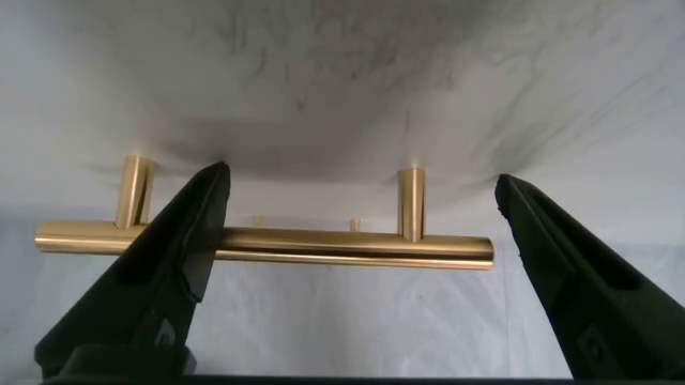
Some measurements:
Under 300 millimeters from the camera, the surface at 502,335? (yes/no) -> No.
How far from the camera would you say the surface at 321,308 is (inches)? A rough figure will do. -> 19 inches.
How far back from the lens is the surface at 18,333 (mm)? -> 451 millimeters.
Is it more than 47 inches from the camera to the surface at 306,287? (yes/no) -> No.
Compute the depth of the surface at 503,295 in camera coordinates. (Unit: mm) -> 492 millimeters.
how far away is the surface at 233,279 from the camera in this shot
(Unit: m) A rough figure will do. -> 0.47 meters.
